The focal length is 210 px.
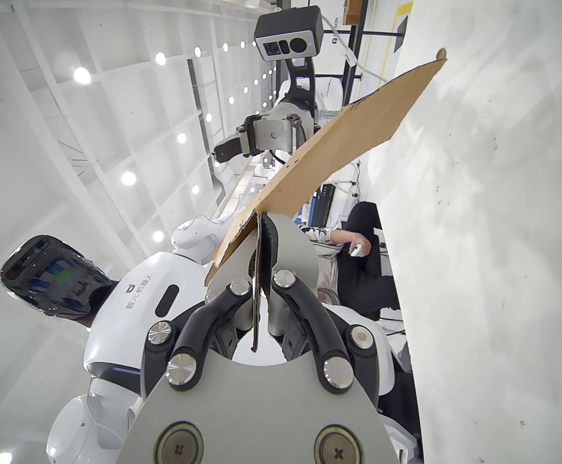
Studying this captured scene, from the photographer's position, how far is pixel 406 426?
1.510 feet

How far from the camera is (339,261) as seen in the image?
3.634 feet

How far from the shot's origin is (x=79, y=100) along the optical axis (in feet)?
7.77

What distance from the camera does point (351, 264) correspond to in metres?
1.07

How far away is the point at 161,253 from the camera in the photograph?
52.6 cm

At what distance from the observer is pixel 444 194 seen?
24.4 cm

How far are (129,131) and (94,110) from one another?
1.635 feet

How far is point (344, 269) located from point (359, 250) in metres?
0.13

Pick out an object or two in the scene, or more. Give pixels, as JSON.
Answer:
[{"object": "carton panel", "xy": [343, 140]}]

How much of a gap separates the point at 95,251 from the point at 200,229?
2.93 metres

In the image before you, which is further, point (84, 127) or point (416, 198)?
point (84, 127)

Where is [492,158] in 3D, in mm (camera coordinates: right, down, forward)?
(203, -59, 173)

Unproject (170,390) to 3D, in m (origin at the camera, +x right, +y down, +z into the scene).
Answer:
(-0.026, 0.043, 0.052)

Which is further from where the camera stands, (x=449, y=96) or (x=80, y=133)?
(x=80, y=133)

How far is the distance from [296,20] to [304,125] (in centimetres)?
9.9

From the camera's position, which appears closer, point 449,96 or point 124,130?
point 449,96

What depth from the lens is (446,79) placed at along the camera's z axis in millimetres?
254

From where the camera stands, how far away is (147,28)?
287.9 cm
